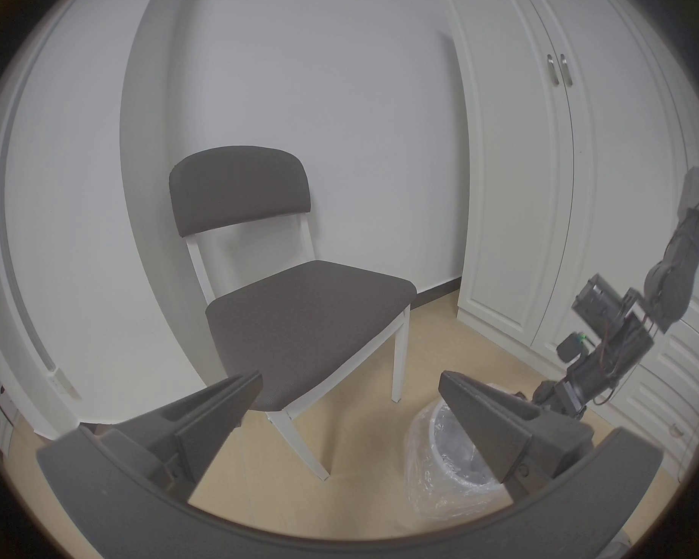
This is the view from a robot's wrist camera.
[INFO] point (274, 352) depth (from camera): 0.261 metres
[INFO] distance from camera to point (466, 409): 0.065 metres
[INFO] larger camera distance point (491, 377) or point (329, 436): point (491, 377)
